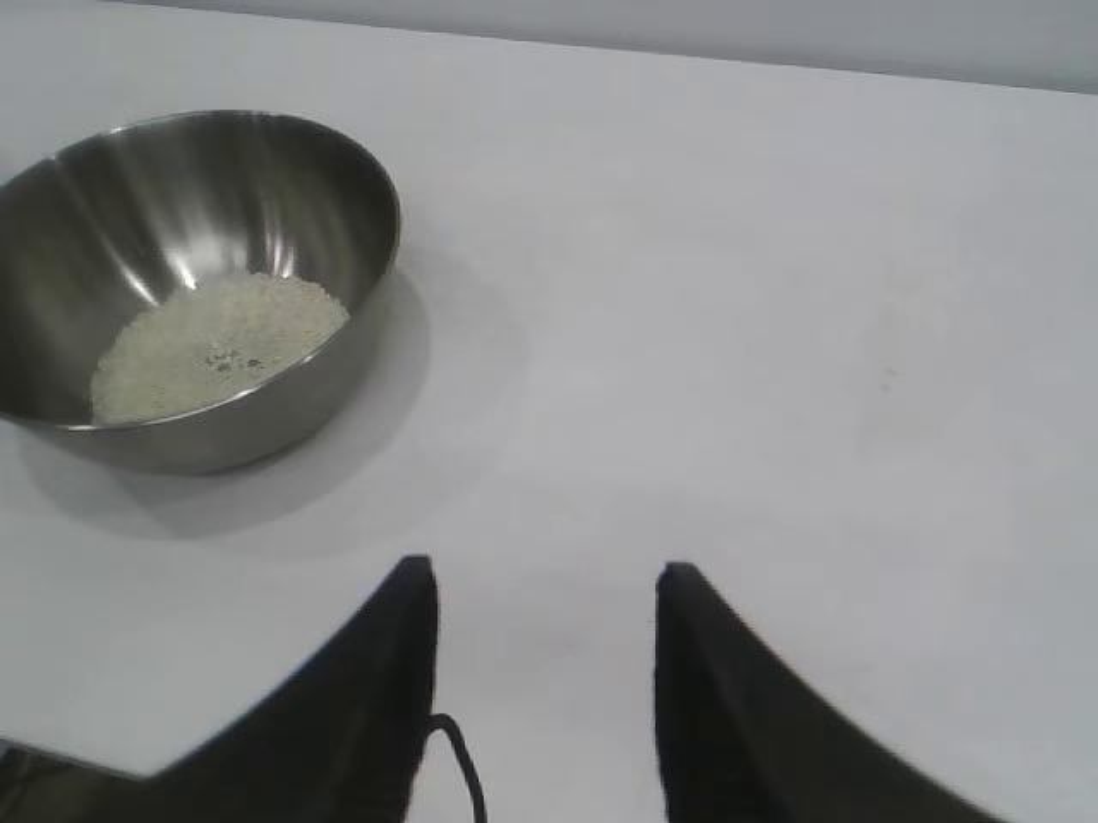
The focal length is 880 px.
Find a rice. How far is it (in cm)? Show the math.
Position in the image: (215, 338)
Opposite edges: (92, 406), (319, 284)
Apparent span = √((319 - 92)² + (406 - 284)²) = 258 px
Actual span ≈ 12.5 cm
Distance = focal length × actual span / apparent span = 880 × 12.5 / 258 = 42.6 cm
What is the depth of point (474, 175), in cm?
55.3
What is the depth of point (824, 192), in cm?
52.9
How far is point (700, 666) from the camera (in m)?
0.10
